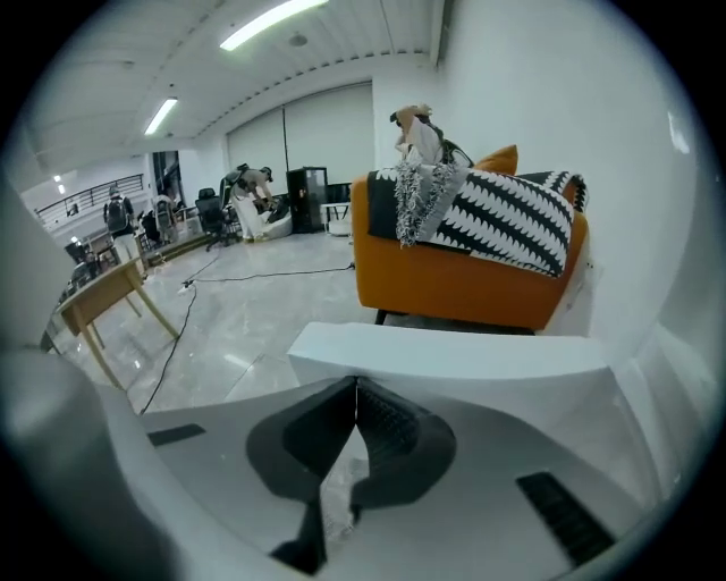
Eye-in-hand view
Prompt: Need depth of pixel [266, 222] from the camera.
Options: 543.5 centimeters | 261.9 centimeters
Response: 261.9 centimeters

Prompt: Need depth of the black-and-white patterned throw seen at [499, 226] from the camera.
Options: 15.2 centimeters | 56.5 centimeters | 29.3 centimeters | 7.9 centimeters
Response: 29.3 centimeters

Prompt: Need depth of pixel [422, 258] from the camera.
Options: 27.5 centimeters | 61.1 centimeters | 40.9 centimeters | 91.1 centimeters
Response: 40.9 centimeters

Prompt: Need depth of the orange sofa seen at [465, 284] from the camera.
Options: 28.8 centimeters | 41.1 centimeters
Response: 41.1 centimeters

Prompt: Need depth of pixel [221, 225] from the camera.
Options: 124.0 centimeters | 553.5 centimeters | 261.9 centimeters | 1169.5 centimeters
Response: 261.9 centimeters

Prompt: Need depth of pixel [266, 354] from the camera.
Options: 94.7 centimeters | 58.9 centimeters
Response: 58.9 centimeters

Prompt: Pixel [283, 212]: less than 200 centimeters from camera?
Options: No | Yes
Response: No

